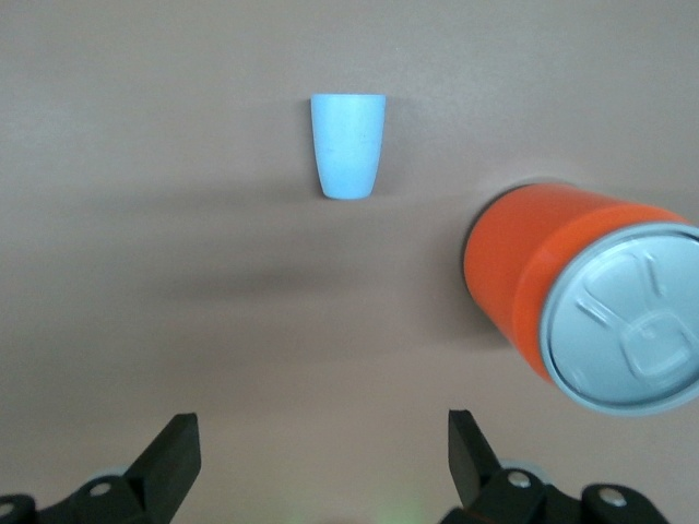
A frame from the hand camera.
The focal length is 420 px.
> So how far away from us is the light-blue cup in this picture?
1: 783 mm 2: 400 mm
2
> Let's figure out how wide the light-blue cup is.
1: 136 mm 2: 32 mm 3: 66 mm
3
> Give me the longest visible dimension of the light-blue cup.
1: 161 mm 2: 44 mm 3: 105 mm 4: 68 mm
3
